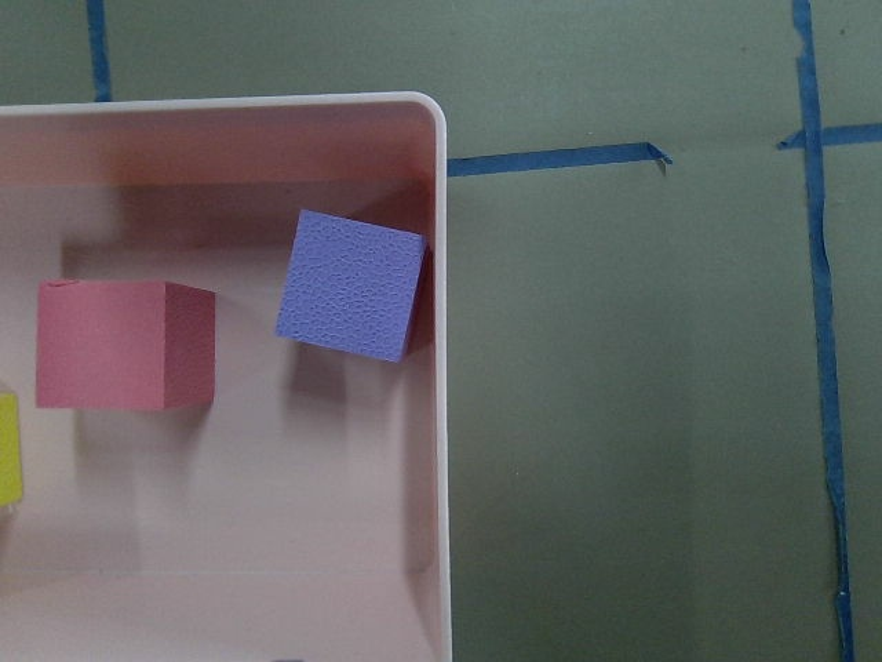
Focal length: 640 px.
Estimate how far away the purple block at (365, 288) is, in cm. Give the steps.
Actual span ~ 6.0 cm
Opposite edges: (289, 272), (414, 299)
Apparent span = sqrt((414 - 289)**2 + (299 - 272)**2) = 128 px
Depth = focal length * actual span / apparent span = 640 * 6.0 / 128 = 30.0 cm
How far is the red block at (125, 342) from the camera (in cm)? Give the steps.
Actual span ~ 6.0 cm
Opposite edges: (124, 409), (127, 282)
Apparent span = sqrt((127 - 124)**2 + (409 - 282)**2) = 127 px
Depth = focal length * actual span / apparent span = 640 * 6.0 / 127 = 30.2 cm
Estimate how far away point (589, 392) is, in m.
0.357
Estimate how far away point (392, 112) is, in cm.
26.7
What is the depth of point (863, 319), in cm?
35.2
